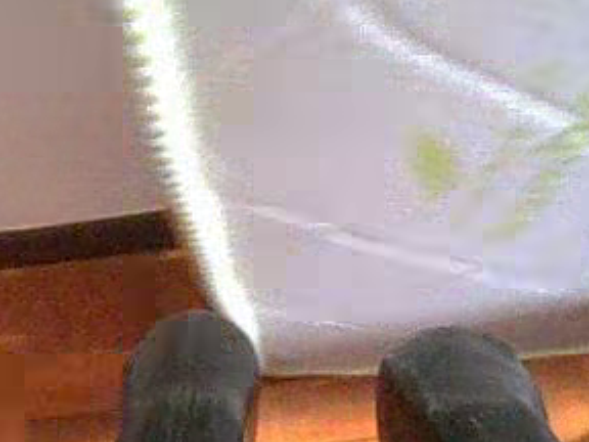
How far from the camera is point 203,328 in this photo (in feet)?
0.305

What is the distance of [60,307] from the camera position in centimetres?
67.1

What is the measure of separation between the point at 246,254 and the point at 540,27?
15.2cm

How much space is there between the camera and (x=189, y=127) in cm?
20.0

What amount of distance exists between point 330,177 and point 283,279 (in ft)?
0.357

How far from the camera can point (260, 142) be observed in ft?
0.704

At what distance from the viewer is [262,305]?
0.385 m

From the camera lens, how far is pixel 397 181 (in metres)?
0.254

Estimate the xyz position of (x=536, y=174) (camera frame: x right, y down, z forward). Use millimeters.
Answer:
(77, -14, 267)

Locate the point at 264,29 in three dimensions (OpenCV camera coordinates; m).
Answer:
(-0.006, -0.037, 0.166)

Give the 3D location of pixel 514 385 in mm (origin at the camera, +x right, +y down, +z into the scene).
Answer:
(23, 17, 85)

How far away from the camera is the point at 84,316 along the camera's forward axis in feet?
2.193

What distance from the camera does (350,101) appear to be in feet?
0.656

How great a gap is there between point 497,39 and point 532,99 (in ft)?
0.117

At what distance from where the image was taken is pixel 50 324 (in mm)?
667

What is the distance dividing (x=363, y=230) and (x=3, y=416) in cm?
46.5
